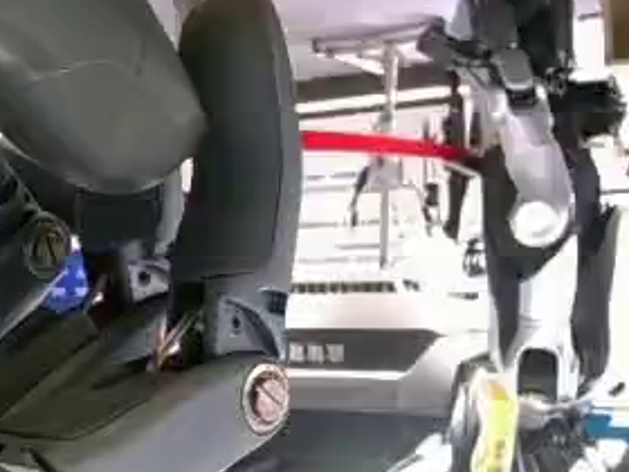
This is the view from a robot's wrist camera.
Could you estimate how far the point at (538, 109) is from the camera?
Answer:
182.4 cm
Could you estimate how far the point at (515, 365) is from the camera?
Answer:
187.0 cm
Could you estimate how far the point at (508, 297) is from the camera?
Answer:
188.8 cm
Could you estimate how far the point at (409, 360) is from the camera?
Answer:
771.3 cm
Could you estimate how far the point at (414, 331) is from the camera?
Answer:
765.5 cm
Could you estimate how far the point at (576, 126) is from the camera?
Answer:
196.7 cm
